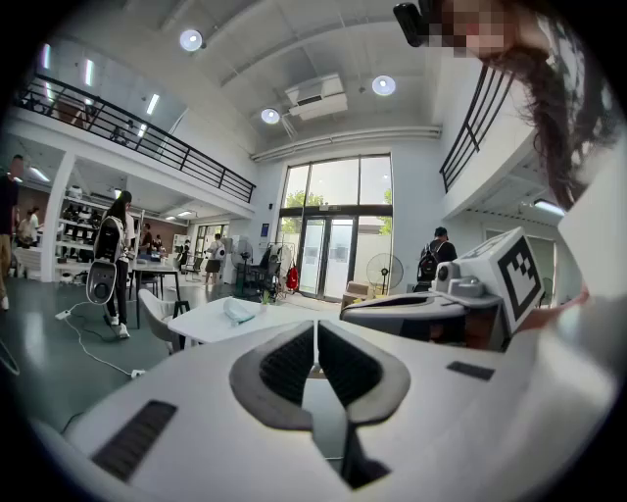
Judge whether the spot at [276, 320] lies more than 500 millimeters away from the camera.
Yes.
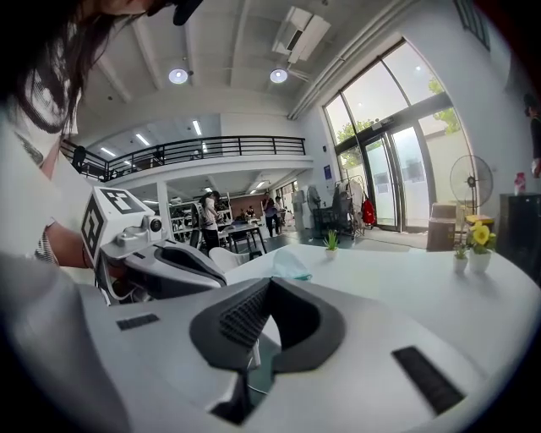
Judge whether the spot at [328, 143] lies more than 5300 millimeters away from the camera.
No.
